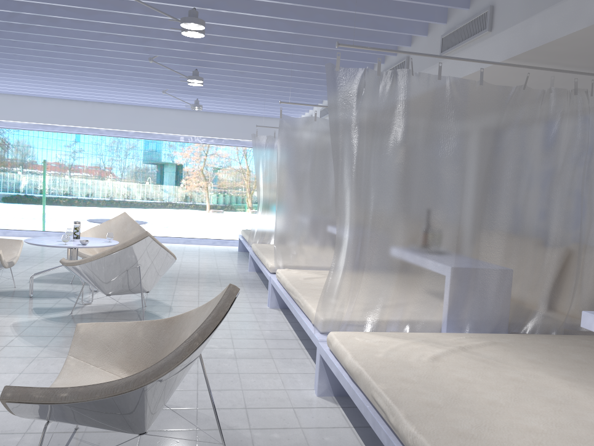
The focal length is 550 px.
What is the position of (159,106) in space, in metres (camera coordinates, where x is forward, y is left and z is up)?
(9.78, 2.45, 2.07)

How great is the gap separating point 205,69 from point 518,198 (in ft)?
14.3

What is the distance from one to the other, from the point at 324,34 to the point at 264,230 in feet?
11.2

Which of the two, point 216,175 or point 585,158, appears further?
point 216,175

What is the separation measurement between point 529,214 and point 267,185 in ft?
14.9

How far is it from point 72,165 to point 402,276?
9.80 m

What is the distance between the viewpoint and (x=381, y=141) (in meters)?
3.11

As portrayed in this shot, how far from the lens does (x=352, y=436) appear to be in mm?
2605

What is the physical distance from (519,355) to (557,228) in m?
1.01

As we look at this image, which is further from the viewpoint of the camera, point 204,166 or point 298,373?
point 204,166

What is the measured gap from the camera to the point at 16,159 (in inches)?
437

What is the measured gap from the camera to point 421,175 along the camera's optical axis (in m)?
3.16

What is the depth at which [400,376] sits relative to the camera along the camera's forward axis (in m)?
2.29

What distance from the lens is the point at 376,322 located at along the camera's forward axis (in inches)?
123

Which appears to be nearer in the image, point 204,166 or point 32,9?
point 32,9

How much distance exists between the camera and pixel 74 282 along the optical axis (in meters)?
5.92

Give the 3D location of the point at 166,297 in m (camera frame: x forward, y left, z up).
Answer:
(5.43, 1.29, -0.74)

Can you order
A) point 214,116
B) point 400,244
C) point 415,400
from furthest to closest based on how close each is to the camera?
point 214,116, point 400,244, point 415,400

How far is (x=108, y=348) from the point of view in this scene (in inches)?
98.0

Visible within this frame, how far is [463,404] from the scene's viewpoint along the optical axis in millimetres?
2026

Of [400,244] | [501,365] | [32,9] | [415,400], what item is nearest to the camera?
[415,400]

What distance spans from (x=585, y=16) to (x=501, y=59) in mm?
716

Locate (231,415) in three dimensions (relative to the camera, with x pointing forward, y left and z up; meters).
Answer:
(2.76, 0.33, -0.97)
